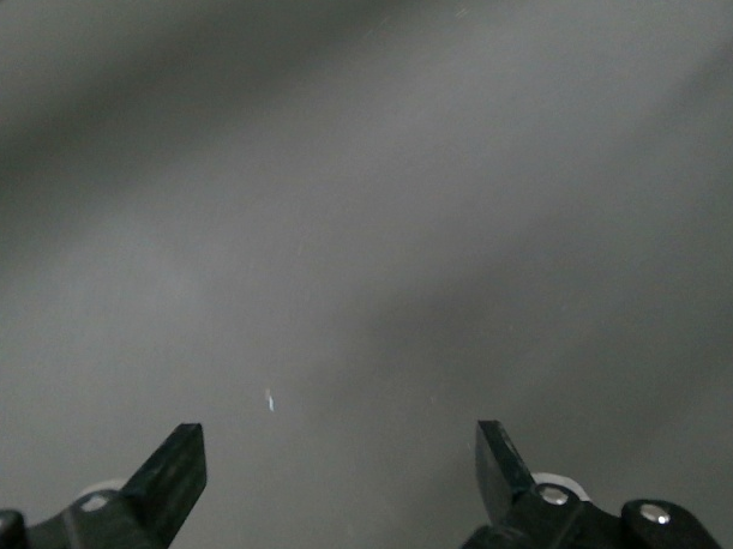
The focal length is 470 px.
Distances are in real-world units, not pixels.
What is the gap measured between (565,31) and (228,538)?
2.092ft

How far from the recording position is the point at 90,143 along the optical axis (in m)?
0.423

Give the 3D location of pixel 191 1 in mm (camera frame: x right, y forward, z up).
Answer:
(-166, 440, 259)

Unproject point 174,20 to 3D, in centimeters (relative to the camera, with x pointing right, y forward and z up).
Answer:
(-18.1, 43.7, 23.9)

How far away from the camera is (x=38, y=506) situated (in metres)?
0.412

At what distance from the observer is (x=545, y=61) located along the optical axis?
509 millimetres

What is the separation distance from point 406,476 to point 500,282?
0.741ft

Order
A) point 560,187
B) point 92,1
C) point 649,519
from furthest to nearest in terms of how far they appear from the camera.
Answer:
point 560,187
point 92,1
point 649,519

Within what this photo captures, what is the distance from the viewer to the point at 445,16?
1.600ft

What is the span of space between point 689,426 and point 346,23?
595 millimetres

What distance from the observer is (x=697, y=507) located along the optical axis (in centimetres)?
53.9

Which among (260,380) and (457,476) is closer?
(260,380)

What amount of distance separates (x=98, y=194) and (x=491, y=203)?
0.384m

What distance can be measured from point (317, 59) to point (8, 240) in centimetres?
32.8

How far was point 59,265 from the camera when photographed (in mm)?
417

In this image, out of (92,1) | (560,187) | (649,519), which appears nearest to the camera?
(649,519)

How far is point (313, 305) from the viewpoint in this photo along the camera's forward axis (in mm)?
460

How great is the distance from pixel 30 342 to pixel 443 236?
1.307ft

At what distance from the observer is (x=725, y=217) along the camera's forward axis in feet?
1.813

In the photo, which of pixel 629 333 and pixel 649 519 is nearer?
pixel 649 519

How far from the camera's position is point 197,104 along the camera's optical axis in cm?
44.1

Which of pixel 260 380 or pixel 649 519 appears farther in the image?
pixel 260 380

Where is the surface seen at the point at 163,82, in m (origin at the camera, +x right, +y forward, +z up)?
(-0.190, 0.435, 0.180)
